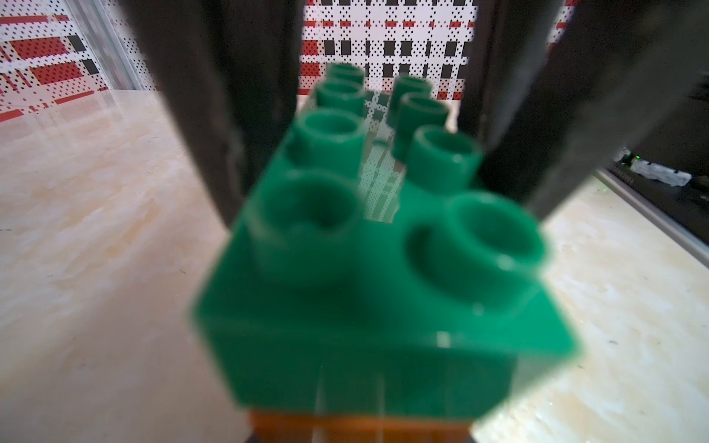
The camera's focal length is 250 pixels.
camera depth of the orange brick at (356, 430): 1.9 in
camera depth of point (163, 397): 4.0 in
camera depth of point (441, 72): 18.5 in
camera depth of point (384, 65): 18.5 in
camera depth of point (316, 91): 2.4 in
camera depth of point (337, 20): 17.2 in
